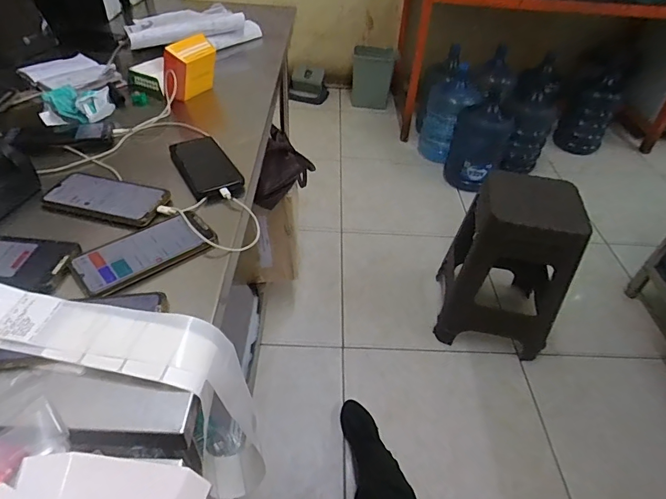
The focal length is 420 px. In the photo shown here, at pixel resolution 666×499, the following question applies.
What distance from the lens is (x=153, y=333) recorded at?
0.458 meters

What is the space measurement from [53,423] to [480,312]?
1347 mm

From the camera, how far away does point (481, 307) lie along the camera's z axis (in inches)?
57.82

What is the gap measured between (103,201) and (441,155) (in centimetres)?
198.8

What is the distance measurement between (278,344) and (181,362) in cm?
101.2

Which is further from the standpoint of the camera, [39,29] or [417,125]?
[417,125]

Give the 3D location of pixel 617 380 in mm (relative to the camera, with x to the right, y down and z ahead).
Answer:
(887, 410, 1310)

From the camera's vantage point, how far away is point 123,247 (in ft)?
1.820

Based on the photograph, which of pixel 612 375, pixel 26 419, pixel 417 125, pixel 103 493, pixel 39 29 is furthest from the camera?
pixel 417 125

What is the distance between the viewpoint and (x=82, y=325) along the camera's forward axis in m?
0.454

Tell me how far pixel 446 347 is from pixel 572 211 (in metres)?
0.581

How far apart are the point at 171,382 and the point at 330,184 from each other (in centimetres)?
169.6

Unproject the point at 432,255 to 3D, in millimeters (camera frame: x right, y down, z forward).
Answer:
(404, 24, 1699)

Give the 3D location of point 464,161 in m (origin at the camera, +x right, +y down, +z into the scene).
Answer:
(0.673, -0.453, 2.154)

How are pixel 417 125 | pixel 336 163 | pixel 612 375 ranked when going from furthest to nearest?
pixel 417 125 > pixel 336 163 > pixel 612 375

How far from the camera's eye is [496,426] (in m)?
1.246

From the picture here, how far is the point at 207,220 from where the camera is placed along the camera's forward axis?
643mm

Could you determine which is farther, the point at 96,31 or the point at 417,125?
the point at 417,125

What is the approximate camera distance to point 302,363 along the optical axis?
1.380 metres

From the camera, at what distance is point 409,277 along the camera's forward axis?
164.4 cm

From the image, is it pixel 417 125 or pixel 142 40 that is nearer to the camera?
pixel 142 40

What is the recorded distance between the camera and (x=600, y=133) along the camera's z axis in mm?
2262

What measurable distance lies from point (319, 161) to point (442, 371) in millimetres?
1217
